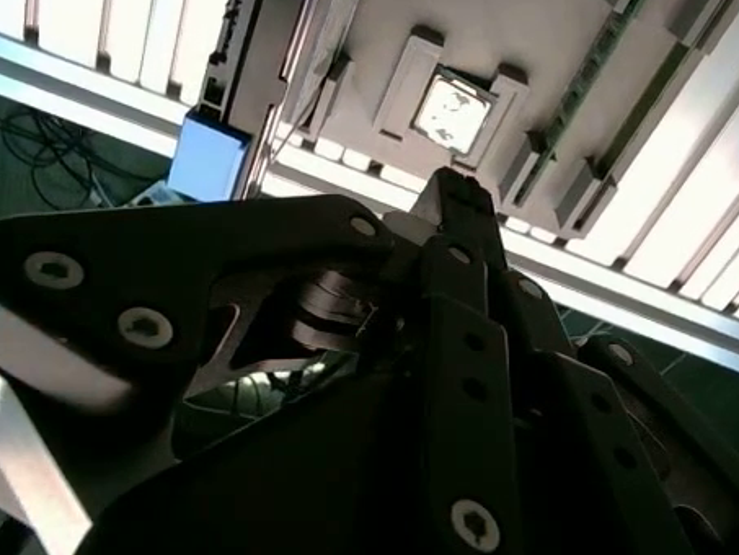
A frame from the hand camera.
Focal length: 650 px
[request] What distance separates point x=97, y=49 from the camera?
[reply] 0.352 m
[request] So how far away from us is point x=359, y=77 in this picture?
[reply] 0.332 m
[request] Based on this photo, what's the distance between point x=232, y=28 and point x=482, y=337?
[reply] 0.129 m
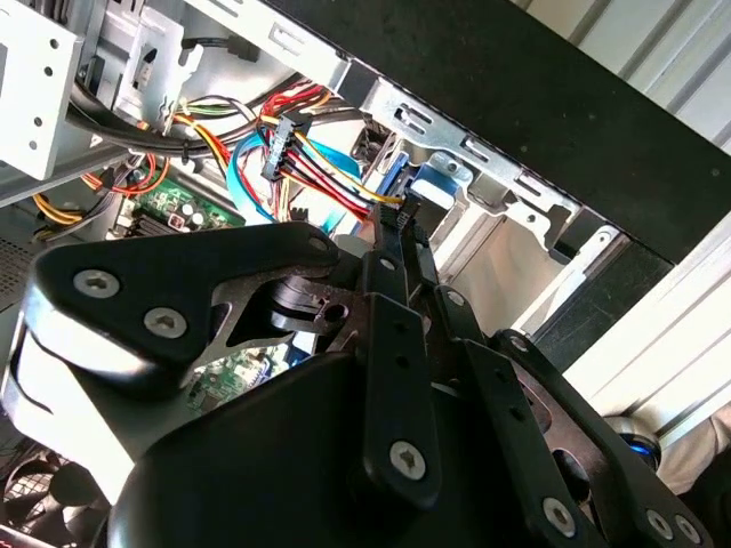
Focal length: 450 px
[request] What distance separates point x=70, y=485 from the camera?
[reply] 0.341 m
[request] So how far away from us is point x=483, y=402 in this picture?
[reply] 0.087 m
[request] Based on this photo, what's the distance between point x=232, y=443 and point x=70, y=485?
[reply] 0.372 m
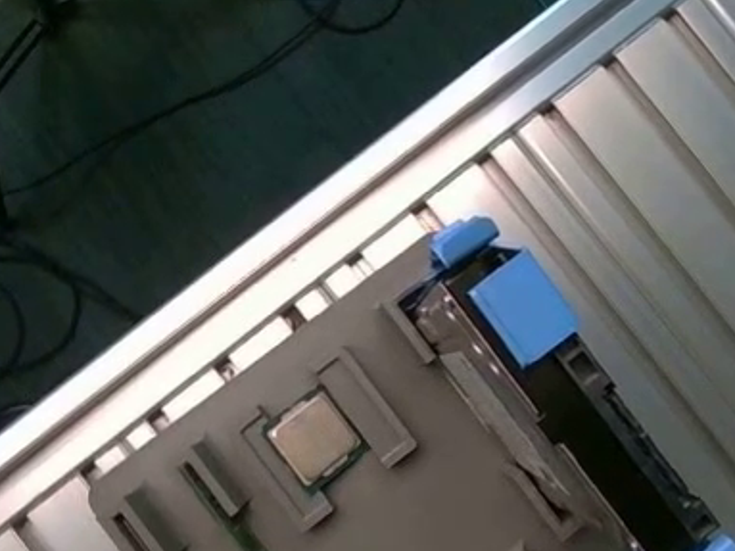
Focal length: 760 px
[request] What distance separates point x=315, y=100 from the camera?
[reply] 1.225 m
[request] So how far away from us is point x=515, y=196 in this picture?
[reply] 0.372 m
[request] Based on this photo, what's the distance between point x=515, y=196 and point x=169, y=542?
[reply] 0.227 m
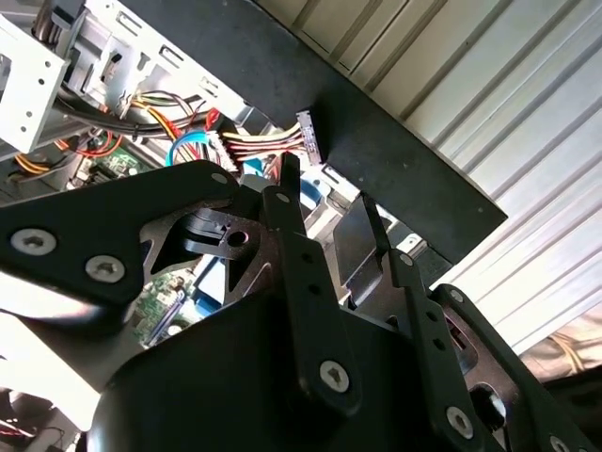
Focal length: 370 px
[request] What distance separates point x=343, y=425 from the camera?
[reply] 0.064 m
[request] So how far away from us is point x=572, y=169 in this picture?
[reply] 0.336 m
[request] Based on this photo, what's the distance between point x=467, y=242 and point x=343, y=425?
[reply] 0.149 m
